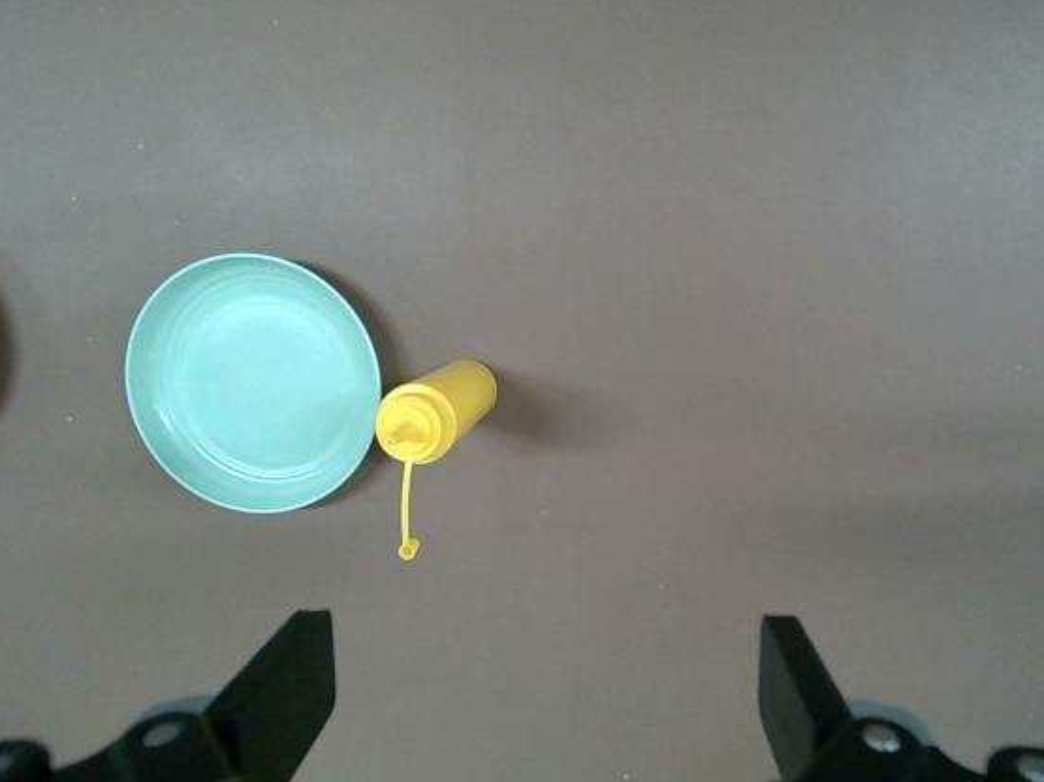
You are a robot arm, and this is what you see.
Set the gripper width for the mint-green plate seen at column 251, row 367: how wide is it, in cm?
~19.5 centimetres.

